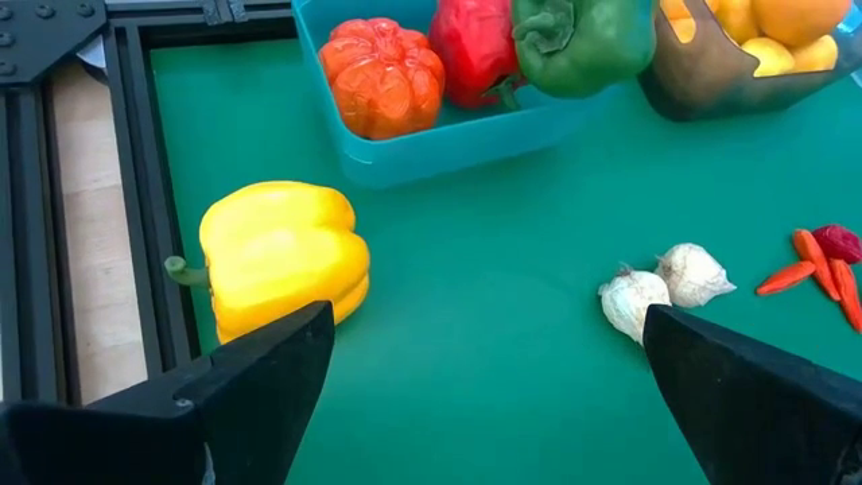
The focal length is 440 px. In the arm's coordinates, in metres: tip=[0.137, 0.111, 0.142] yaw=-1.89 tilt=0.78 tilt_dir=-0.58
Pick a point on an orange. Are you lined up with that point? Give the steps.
Orange: at (785, 24)
Where the gripper would land if lowered vertically: (387, 382)
Error right in the image ~ 0.306 m
Error up in the image ~ 0.279 m
Image right, in the arm's axes = (cos(yaw), sin(yaw)) = (cos(-1.89), sin(-1.89)) = (-0.314, -0.949)
Image up, in the arm's axes = (-sin(yaw), cos(yaw)) = (0.949, -0.314)
Move = error right * image right + error up * image up = 0.306 * (-0.314, -0.949) + 0.279 * (0.949, -0.314) = (0.169, -0.378) m
Target = tip + move = (0.137, 0.111) + (0.169, -0.378) = (0.306, -0.267) m
Distance to move = sqrt(0.169**2 + (-0.378)**2) = 0.414 m
Lined up (within 0.02 m)? 0.414 >= 0.02, so no
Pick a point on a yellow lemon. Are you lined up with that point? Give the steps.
Yellow lemon: at (771, 53)
Where the gripper would land if lowered vertically: (387, 382)
Error right in the image ~ 0.299 m
Error up in the image ~ 0.260 m
Image right, in the arm's axes = (cos(yaw), sin(yaw)) = (cos(-1.89), sin(-1.89)) = (-0.314, -0.949)
Image up, in the arm's axes = (-sin(yaw), cos(yaw)) = (0.949, -0.314)
Move = error right * image right + error up * image up = 0.299 * (-0.314, -0.949) + 0.260 * (0.949, -0.314) = (0.153, -0.365) m
Target = tip + move = (0.137, 0.111) + (0.153, -0.365) = (0.290, -0.254) m
Distance to move = sqrt(0.153**2 + (-0.365)**2) = 0.396 m
Lined up (within 0.02 m)? 0.396 >= 0.02, so no
